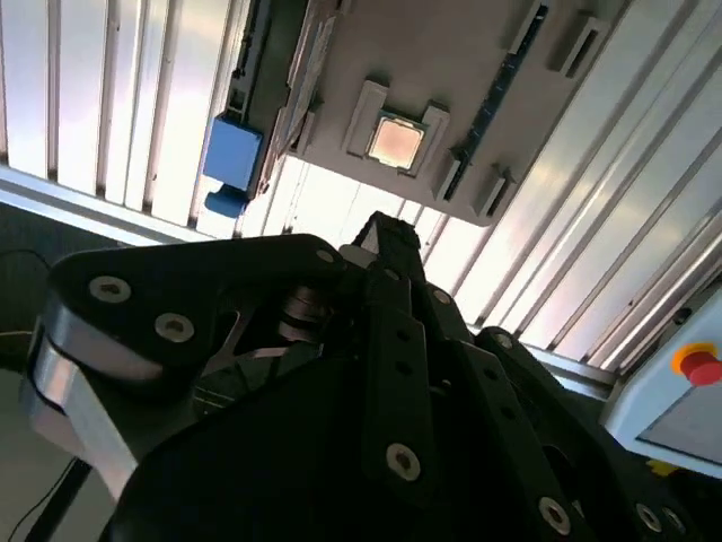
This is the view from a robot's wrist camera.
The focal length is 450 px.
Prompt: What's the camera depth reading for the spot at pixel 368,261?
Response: 0.137 m

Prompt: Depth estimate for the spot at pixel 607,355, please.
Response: 0.443 m

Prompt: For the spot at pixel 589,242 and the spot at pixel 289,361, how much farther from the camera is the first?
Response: 0.272 m

